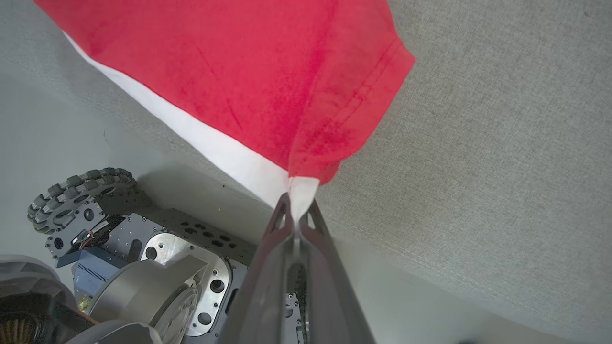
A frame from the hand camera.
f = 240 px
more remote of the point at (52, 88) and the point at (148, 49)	the point at (52, 88)
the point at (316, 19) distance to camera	165 millimeters
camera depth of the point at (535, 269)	169 millimeters
